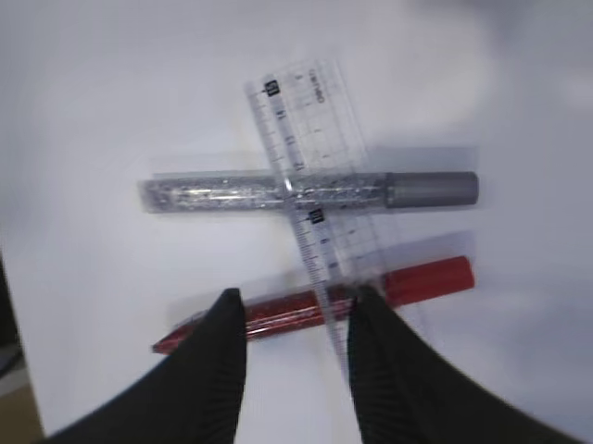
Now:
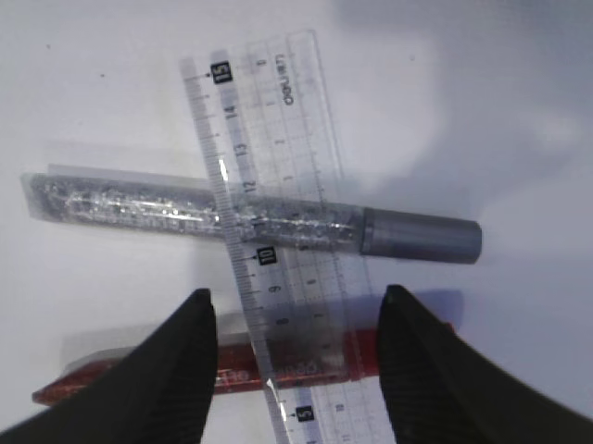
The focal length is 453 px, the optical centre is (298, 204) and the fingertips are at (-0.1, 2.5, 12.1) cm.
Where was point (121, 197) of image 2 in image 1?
[209, 188]
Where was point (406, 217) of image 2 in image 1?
[418, 174]
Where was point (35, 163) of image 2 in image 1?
[145, 172]
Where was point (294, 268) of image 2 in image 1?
[338, 223]
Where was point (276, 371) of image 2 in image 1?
[332, 305]
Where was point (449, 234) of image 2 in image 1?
[452, 182]
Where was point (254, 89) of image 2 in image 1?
[296, 96]
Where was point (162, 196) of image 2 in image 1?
[238, 183]
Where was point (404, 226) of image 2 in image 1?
[417, 182]
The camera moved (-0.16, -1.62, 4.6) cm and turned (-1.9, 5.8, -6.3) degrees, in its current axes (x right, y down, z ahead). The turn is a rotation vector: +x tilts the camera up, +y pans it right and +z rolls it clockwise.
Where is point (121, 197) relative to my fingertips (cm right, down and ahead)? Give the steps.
In image 1: (209, 188)
Lens distortion: small
Corrected for the turn = (209, 188) rotated by (1.9, -5.8, 6.3) degrees = (163, 160)
Parallax in x = 163 - 121 = 42 px
Pixels from centre = 163 - 298 = -135 px
Depth = (focal length · move right - pixels from centre · move ahead) / parallax = (453 · (-0.16) - (-135) · 4.6) / 42 = (-72.48 - (-621)) / 42 = 548.52 / 42 = 13.1 cm
Right of the camera = (x - centre x) · depth / focal length = (121 - 298) · 13.1 / 453 = -5.1 cm
Down from the camera = (y - centre y) · depth / focal length = (197 - 204) · 13.1 / 453 = -0.2 cm
From the fingertips = (right, down, depth) - fingertips = (-5.1, -0.2, 13.1) - (-0.1, 2.5, 12.1) = (-5.0, -2.7, 1.0) cm
If I closed now, would that point be between the fingertips? no
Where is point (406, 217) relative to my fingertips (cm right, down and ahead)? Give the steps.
In image 1: (418, 174)
Lens distortion: small
Corrected for the turn = (418, 174) rotated by (1.9, -5.8, 6.3) degrees = (374, 170)
Parallax in y = 170 - 217 = -47 px
Pixels from centre = 170 - 204 = -34 px
Depth = (focal length · move down - pixels from centre · move ahead) / parallax = (453 · (-1.62) - (-34) · 4.6) / (-47) = (-733.86 - (-156.4)) / (-47) = -577.46 / (-47) = 12.3 cm
Right of the camera = (x - centre x) · depth / focal length = (406 - 298) · 12.3 / 453 = 2.9 cm
Down from the camera = (y - centre y) · depth / focal length = (217 - 204) · 12.3 / 453 = 0.4 cm
From the fingertips = (right, down, depth) - fingertips = (2.9, 0.4, 12.3) - (-0.1, 2.5, 12.1) = (3.0, -2.1, 0.2) cm
If I closed now, would that point be between the fingertips? no
